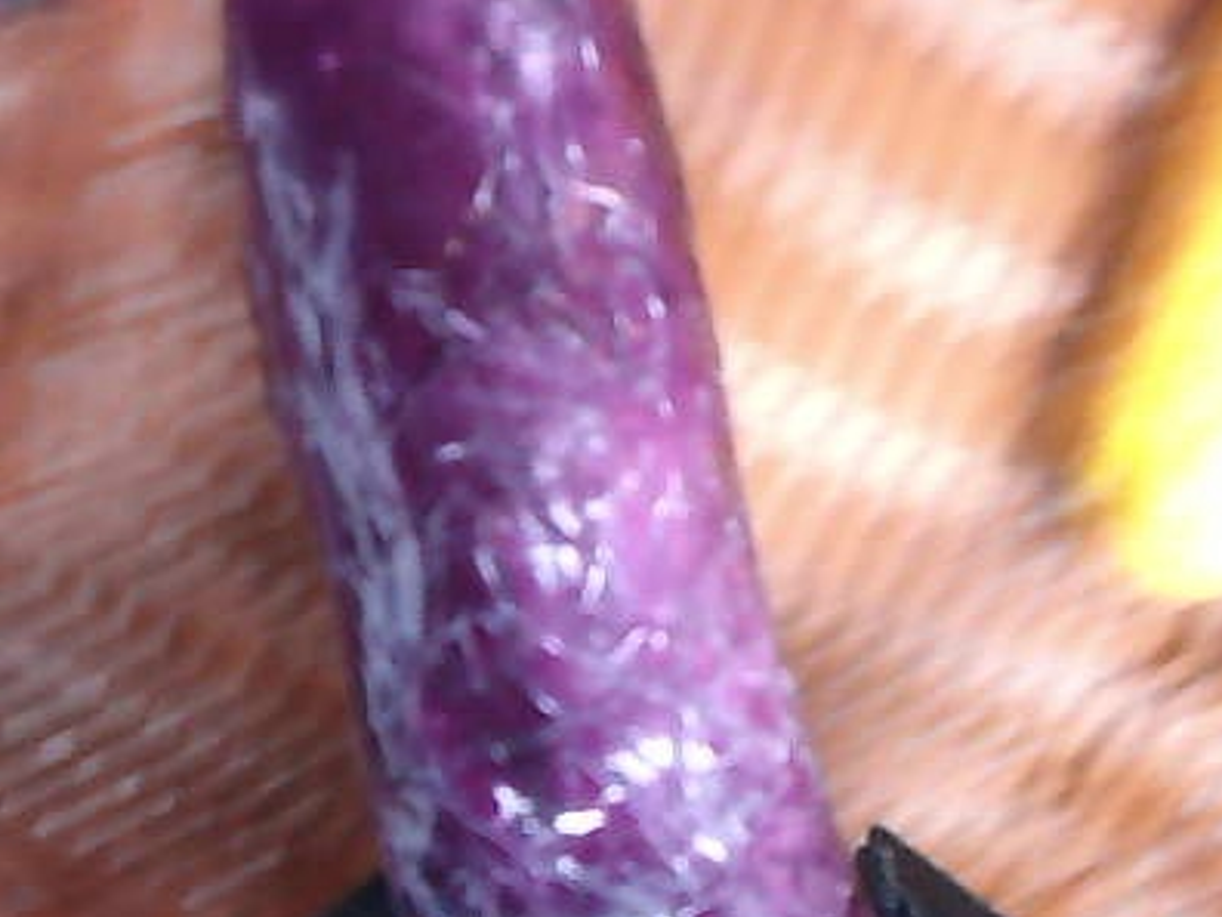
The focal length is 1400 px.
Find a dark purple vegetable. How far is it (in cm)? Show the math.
Location: (615, 859)
Endpoints: (352, 636), (746, 534)
Size in pixels = sqrt((746 - 352)**2 + (636 - 534)**2) = 407 px
True size ~ 2.9 cm
Distance from the camera = focal length * true size / size in pixels = 1400 * 2.9 / 407 = 10.0 cm
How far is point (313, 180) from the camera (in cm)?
9.0
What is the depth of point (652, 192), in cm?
9.3
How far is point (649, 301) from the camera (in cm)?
9.2
